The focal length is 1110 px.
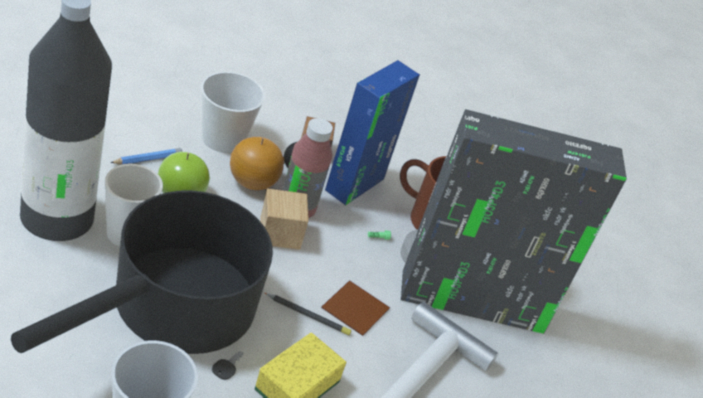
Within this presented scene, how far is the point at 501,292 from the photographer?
1361mm

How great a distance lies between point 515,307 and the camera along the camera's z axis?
137.5 centimetres

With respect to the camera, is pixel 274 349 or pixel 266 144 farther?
pixel 266 144

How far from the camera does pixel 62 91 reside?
3.857 feet

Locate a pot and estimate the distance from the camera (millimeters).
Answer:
[180,261], 1340 millimeters

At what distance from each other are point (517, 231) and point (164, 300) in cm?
41.3

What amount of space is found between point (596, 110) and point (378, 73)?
0.543 metres

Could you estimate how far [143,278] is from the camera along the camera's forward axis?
1.184 m

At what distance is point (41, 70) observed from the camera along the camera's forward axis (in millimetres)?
1172

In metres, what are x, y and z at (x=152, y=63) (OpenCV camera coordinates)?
(-0.291, -0.198, 1.623)

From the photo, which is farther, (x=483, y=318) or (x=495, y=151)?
(x=483, y=318)

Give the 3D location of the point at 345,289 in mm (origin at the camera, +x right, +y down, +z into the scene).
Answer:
(-8, 112, 1372)

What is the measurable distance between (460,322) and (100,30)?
703mm

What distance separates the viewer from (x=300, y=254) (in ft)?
4.608

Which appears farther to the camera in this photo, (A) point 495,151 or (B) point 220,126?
(B) point 220,126

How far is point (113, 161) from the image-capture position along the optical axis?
143.8cm

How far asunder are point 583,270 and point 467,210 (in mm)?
305

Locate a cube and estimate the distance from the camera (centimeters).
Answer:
(285, 217), 137.1 centimeters

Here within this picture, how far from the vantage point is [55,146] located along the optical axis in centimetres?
122.5
